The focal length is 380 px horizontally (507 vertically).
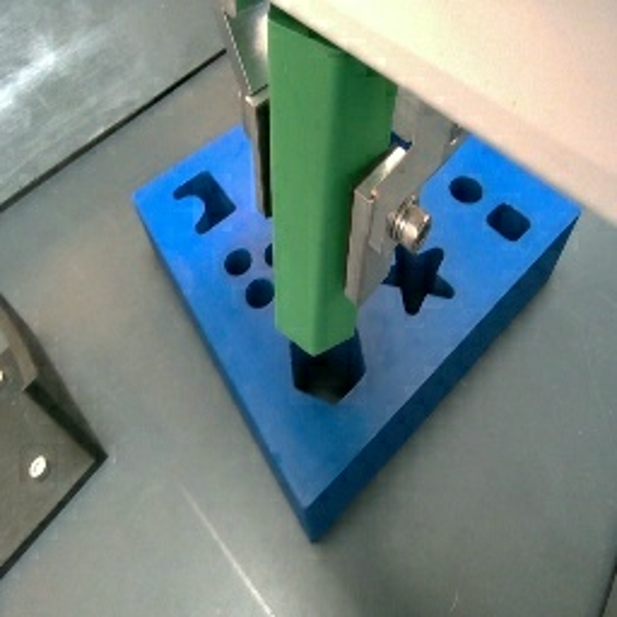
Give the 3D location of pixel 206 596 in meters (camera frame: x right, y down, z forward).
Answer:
(-0.051, 0.116, 0.201)

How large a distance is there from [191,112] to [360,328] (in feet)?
1.084

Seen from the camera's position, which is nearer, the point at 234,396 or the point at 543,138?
the point at 543,138

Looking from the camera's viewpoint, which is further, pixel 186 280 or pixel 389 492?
pixel 186 280

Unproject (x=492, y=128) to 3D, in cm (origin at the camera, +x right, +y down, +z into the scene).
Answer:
(3.3, -2.3, 6.4)

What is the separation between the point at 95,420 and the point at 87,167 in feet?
0.800

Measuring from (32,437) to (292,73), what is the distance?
0.257 metres

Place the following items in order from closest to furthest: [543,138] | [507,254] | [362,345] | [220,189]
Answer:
[543,138]
[362,345]
[507,254]
[220,189]

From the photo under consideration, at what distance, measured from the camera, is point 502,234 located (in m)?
0.261

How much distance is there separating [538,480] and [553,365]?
0.064 meters

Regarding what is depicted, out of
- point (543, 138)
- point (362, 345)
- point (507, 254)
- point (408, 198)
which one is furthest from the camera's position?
point (507, 254)

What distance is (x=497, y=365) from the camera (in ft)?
0.817

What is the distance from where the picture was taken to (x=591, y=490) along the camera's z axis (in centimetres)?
20.8

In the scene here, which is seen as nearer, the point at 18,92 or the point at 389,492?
the point at 389,492

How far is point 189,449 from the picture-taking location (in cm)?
24.1

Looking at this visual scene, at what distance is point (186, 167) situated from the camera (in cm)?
30.1

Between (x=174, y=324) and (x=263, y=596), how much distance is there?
16.1 cm

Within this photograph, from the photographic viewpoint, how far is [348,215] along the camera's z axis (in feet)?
0.397

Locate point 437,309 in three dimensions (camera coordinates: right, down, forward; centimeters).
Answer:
(7.8, 0.1, 21.5)

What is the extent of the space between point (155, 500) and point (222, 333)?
8.8cm

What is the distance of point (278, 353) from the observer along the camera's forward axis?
8.28 inches

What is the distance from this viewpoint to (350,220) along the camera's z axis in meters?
0.123

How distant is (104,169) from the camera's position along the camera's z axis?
15.71 inches
